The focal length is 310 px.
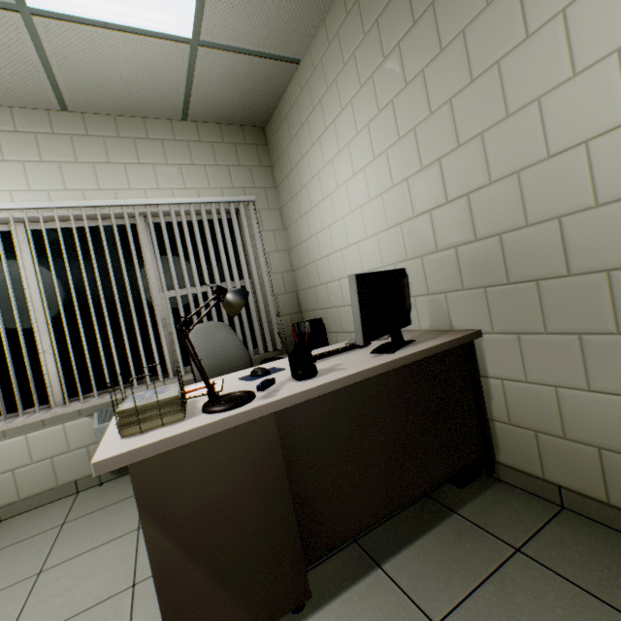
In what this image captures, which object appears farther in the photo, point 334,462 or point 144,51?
point 144,51

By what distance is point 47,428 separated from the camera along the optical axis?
259cm

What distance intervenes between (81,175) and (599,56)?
355 centimetres

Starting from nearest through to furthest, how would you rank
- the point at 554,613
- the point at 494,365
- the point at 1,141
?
the point at 554,613
the point at 494,365
the point at 1,141

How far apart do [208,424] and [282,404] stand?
0.27 meters

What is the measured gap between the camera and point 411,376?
1594 millimetres

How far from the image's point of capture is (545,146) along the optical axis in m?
1.30

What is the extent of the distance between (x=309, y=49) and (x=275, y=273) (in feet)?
6.71

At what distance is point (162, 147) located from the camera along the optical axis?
3125 millimetres

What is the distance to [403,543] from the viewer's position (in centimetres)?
147

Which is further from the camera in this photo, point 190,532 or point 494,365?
point 494,365

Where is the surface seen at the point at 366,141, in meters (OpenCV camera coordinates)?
(0.40, -1.21, 2.22)

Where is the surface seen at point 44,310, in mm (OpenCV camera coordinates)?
(-2347, 4, 2736)

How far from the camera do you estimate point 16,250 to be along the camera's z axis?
2680 millimetres

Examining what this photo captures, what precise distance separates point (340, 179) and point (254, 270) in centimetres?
131

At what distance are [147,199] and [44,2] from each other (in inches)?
52.2

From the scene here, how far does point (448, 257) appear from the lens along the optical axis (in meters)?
1.81

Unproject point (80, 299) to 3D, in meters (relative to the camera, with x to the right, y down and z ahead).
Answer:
(-2.15, -0.10, 2.89)

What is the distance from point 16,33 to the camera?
79.5 inches

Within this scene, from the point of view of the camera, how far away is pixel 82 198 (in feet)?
9.19

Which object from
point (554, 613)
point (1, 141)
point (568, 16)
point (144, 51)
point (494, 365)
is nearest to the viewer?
point (554, 613)

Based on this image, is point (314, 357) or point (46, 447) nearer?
point (314, 357)

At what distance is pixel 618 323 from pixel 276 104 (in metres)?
3.37
